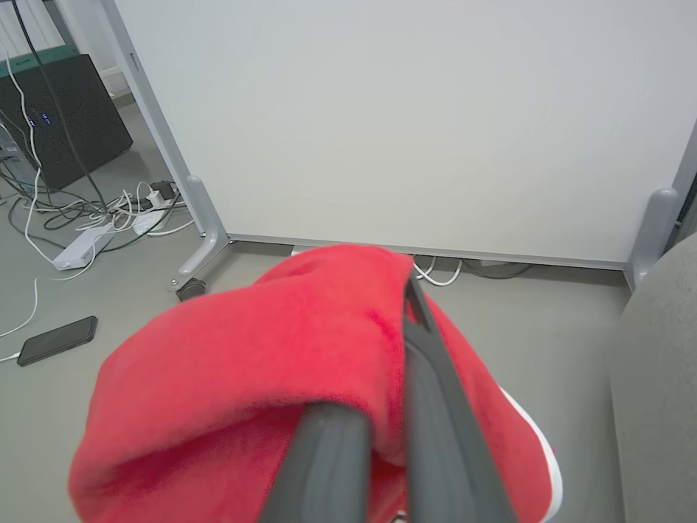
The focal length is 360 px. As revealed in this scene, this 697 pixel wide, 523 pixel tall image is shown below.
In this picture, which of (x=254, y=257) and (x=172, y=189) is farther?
(x=172, y=189)

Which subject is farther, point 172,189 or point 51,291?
point 172,189

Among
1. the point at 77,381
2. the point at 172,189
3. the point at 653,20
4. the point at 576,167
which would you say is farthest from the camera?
the point at 172,189

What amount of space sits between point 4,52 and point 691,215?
207.3 centimetres

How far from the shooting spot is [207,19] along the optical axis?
0.62m

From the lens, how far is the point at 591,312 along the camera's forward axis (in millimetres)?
640

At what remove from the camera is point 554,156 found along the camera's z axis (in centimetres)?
54.8

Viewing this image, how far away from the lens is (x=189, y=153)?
2.720 feet

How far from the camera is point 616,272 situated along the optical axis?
0.70 m

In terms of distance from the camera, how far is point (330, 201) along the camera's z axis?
0.77 metres

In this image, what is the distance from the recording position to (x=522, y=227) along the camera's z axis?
650 millimetres

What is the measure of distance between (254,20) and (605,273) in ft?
2.71

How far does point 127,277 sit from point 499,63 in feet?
3.36

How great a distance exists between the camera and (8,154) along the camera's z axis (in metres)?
1.51

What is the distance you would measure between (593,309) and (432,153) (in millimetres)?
435

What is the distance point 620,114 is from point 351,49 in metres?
0.42

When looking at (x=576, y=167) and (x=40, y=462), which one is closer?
(x=576, y=167)

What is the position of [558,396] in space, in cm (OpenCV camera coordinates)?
(33.4, 21.6, 53.5)

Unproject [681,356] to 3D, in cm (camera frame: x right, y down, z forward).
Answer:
(28.0, 8.1, 26.6)

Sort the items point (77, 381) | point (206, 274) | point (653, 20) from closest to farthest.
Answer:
point (653, 20)
point (77, 381)
point (206, 274)

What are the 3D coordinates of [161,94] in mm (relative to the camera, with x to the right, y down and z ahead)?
(-373, -335, 752)

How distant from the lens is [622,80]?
449 millimetres

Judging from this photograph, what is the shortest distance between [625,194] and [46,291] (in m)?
1.39
